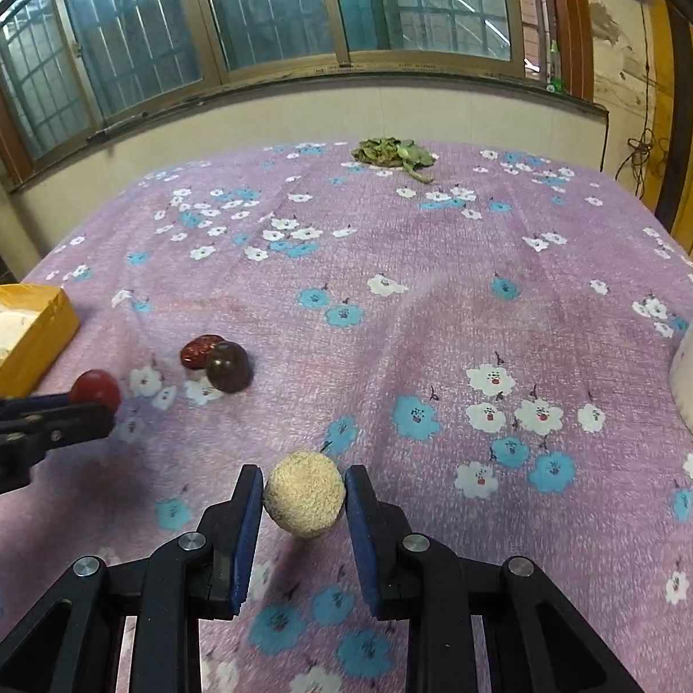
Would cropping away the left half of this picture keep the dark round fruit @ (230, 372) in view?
No

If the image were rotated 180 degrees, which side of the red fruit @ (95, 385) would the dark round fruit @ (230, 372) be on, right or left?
Left

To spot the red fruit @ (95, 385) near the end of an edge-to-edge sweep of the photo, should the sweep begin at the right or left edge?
Right

